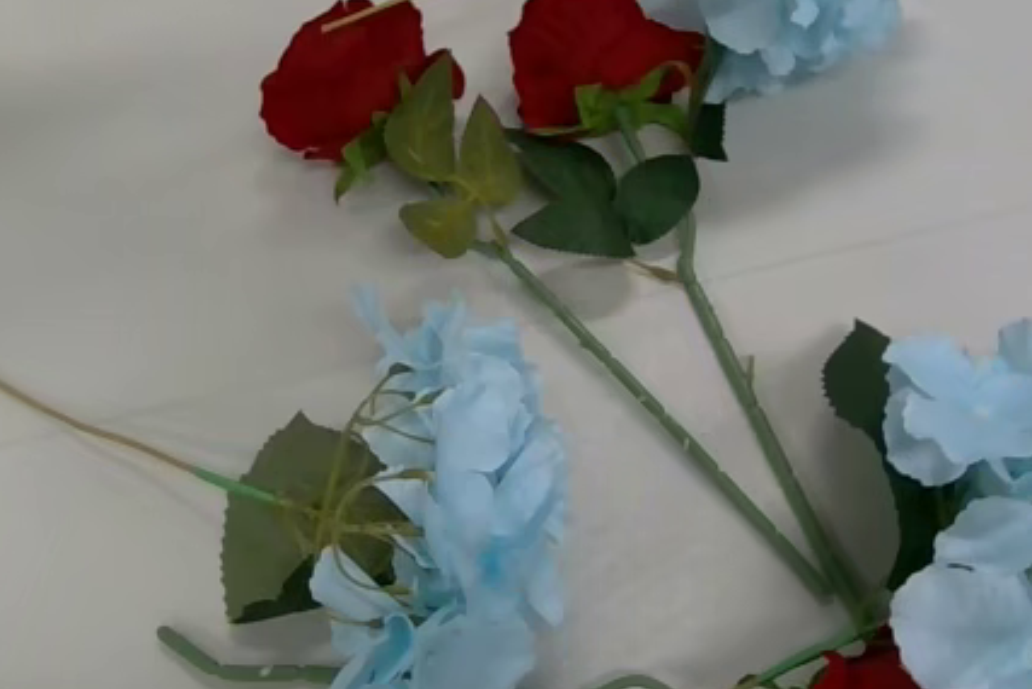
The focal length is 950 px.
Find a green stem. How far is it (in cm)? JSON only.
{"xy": [506, 255], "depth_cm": 43.5}
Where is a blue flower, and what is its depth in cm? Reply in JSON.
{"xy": [474, 574], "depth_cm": 29.6}
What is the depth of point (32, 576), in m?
0.389
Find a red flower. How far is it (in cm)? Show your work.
Pixel: (317, 95)
Opposite edges: (274, 139), (411, 2)
Size in the image = √((411 - 274)² + (139 - 2)²) = 194 px
Real size ≈ 8.9 cm
Depth = focal length × real size / size in the image = 950 × 8.9 / 194 = 43.6 cm
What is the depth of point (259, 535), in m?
0.373
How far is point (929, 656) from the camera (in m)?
0.259
